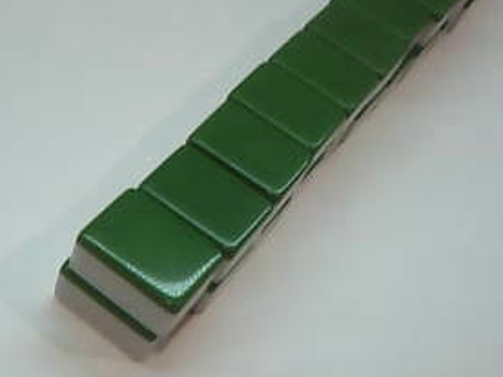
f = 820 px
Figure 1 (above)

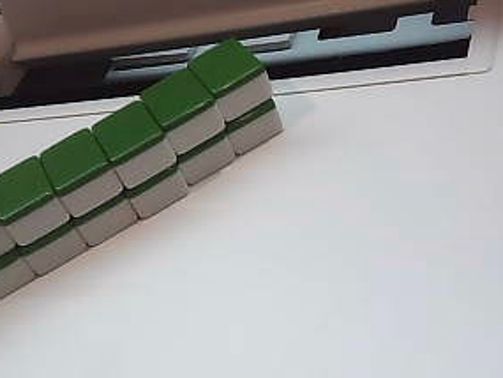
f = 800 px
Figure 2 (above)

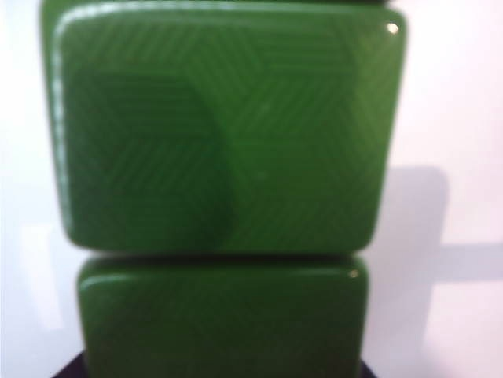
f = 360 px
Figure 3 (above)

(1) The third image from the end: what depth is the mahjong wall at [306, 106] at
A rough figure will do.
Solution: 35 cm
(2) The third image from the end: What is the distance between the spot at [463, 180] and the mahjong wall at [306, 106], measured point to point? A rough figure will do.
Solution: 11 cm
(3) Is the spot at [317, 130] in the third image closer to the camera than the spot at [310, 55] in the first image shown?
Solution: yes
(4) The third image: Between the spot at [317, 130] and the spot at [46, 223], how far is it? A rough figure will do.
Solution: 8 cm
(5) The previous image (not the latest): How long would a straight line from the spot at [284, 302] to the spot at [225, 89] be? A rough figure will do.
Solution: 13 cm
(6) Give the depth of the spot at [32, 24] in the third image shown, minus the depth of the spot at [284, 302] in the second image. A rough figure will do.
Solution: -30 cm
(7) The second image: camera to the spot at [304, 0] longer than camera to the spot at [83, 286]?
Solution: yes
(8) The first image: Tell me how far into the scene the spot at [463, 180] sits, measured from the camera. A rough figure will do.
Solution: 43 cm
